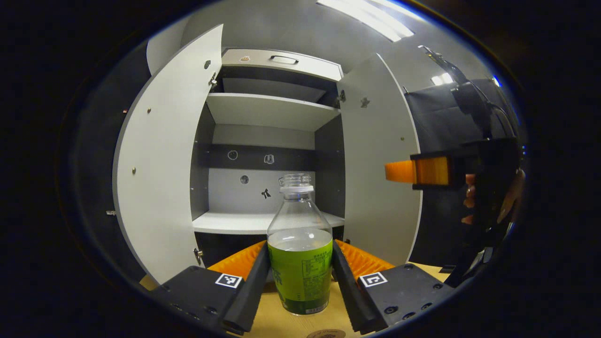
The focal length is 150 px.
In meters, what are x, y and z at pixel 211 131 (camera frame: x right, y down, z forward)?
(-0.389, -0.199, 0.560)

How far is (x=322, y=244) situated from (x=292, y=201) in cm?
4.9

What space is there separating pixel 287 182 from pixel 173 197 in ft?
0.886

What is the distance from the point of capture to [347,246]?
0.386 ft

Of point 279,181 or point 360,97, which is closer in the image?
point 360,97

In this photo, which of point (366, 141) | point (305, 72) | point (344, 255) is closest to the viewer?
point (344, 255)

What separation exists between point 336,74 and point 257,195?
0.715 meters

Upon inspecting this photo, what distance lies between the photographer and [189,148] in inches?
12.10

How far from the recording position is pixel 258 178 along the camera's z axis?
0.660m

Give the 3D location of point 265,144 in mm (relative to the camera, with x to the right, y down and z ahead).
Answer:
(-162, -141, 681)

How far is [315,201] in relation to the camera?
2.392 ft

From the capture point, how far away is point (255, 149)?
26.07 inches

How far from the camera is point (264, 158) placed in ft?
2.209

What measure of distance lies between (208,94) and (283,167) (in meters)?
0.484

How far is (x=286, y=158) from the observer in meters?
0.708

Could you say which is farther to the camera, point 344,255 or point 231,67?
point 231,67

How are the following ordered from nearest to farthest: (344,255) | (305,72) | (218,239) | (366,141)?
1. (344,255)
2. (366,141)
3. (305,72)
4. (218,239)

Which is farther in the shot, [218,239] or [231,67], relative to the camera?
[218,239]

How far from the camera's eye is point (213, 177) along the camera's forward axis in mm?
592

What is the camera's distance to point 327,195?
618mm

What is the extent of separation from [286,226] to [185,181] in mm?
322

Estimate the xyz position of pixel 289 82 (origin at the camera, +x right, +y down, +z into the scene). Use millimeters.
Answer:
(-44, -428, 537)

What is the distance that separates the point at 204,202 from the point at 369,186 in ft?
1.947
